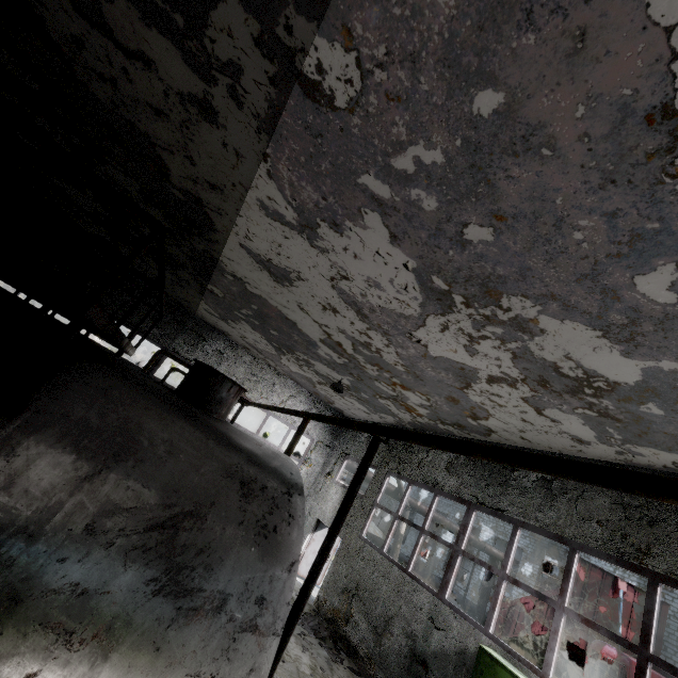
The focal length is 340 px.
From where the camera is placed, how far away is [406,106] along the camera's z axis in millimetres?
3174

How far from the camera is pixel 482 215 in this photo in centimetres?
377

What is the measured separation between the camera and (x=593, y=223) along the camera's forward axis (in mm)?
3253

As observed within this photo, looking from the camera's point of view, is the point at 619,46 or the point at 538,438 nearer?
the point at 619,46

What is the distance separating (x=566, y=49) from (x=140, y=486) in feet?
14.5

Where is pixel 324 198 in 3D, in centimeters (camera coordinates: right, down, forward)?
(-20, -196, 476)

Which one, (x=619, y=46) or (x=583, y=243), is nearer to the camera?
(x=619, y=46)

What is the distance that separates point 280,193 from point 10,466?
172 inches

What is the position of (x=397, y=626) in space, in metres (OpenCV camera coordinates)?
(1.53, 7.55, 8.98)

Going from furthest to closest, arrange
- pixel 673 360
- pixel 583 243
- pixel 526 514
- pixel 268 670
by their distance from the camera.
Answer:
1. pixel 526 514
2. pixel 673 360
3. pixel 583 243
4. pixel 268 670

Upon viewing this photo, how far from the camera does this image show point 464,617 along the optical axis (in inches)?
310

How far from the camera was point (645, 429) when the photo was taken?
5.70 meters

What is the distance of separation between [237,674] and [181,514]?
119 cm

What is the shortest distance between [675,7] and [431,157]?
181 centimetres

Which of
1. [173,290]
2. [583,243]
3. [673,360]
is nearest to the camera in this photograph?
[583,243]

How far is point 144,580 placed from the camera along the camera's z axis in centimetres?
238

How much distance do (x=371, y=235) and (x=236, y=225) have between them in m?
3.05

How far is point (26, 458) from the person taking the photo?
7.57 ft

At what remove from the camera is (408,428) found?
13.4m

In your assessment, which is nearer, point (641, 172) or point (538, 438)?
point (641, 172)

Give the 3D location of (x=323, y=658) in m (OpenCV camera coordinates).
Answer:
(-0.40, 8.13, 8.70)

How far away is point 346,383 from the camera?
40.5ft

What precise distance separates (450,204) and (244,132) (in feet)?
9.22
